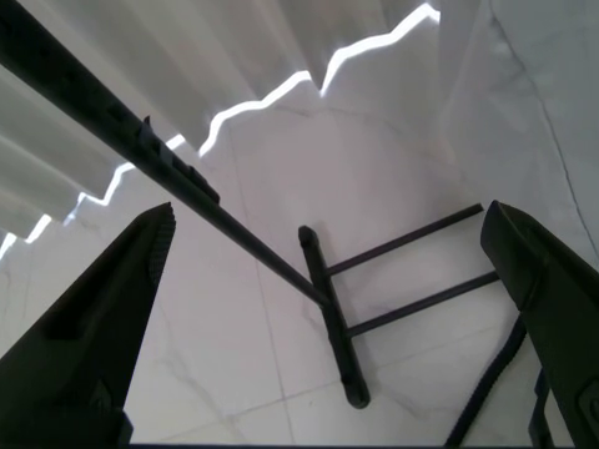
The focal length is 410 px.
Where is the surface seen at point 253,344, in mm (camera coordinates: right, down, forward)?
(-102, 272, 905)

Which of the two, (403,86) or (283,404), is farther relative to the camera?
(403,86)

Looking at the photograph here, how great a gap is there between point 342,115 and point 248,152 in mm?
285

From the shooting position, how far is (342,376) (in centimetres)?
77.3

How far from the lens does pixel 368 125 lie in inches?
40.75

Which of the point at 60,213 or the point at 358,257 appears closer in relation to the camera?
the point at 358,257

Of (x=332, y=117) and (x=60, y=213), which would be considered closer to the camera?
(x=332, y=117)

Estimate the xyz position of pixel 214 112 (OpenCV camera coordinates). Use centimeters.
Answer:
(-26.0, -34.1, 122.6)

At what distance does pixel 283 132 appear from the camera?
1.14m

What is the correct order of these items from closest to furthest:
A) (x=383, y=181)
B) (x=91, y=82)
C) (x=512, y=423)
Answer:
(x=91, y=82) → (x=512, y=423) → (x=383, y=181)

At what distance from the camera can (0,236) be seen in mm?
1371

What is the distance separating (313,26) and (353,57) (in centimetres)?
15.4

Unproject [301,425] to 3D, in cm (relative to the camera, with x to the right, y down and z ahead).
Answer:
(0.4, 39.9, 79.2)

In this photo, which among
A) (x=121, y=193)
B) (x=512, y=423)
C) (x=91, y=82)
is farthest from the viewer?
(x=121, y=193)

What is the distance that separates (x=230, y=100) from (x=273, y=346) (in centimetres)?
73.4

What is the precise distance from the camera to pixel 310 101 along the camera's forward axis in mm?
1146

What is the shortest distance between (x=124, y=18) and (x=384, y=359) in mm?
960

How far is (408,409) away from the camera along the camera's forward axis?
2.399 ft

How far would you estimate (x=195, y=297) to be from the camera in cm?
102.4

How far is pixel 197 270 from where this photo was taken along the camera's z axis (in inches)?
41.66

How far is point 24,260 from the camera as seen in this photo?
1358 millimetres

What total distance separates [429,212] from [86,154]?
1026 millimetres

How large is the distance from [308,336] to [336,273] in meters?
0.15
